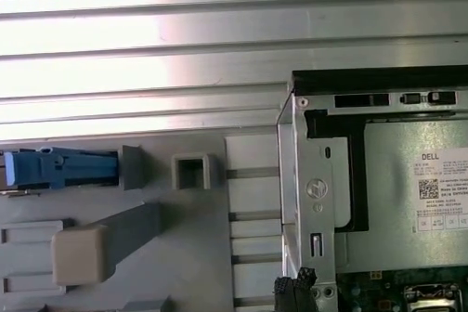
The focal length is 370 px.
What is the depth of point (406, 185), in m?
0.188
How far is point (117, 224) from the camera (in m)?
0.234
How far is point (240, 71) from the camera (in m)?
0.346
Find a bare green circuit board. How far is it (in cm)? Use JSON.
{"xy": [370, 295], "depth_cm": 32.4}
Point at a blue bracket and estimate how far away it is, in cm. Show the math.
Position in the image: (55, 168)
Endpoints: (61, 148), (61, 188)
Apparent size = 188 - 148 = 40 px
Actual size: about 2.4 cm
Depth = focal length * actual size / apparent size = 370 * 2.4 / 40 = 22.2 cm
